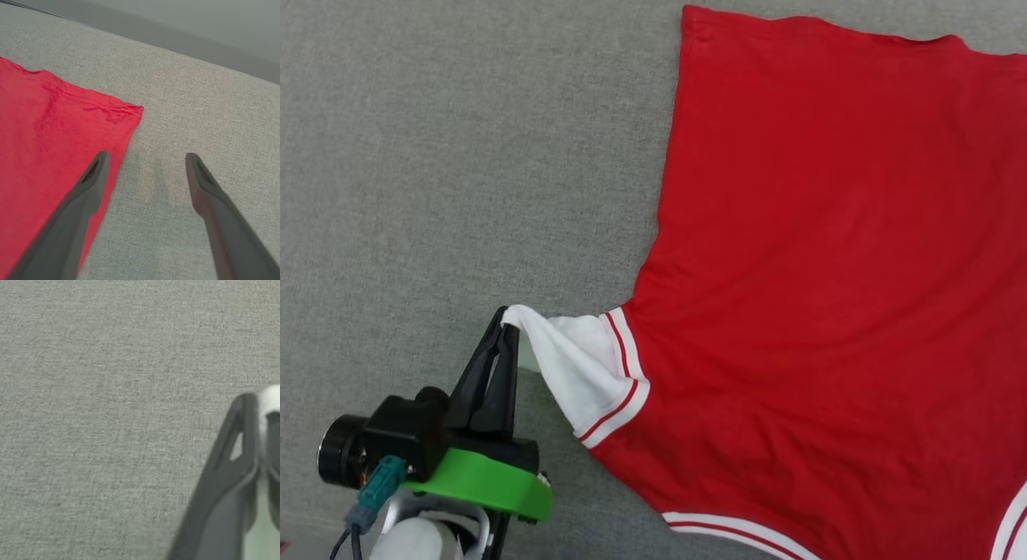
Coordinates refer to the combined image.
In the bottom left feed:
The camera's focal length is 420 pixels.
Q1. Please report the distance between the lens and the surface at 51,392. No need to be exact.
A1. Roughly 0.22 meters from the viewpoint.

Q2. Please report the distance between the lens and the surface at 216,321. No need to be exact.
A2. Roughly 0.23 meters from the viewpoint.

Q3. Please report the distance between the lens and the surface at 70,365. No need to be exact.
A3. Roughly 0.23 meters from the viewpoint.

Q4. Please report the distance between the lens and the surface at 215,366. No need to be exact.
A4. Roughly 0.21 meters from the viewpoint.

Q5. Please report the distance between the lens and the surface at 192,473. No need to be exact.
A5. Roughly 0.18 meters from the viewpoint.

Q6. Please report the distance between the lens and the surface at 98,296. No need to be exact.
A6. Roughly 0.26 meters from the viewpoint.

